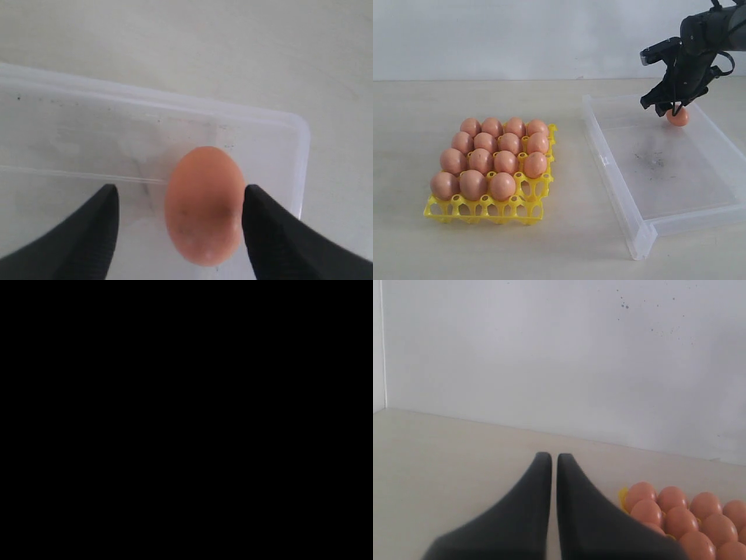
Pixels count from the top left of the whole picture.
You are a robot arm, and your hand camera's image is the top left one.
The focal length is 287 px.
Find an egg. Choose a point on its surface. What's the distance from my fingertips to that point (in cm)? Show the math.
Where the fingertips would meet: at (184, 204), depth ≈ 12.0 cm
Egg: at (205, 204), depth ≈ 13.0 cm
Ahead = object depth − fingertip depth = 13.0 − 12.0 = 1.0 cm
Right of the fingertips ≈ 0.9 cm
Down from the fingertips ≈ 0.3 cm
Straight-line distance = √(ahead² + right² + down²) = √(1.0² + 0.9² + 0.3²) = 1.4 cm
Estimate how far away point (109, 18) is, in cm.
16.3
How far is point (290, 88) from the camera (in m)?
0.19
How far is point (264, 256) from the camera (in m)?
0.10
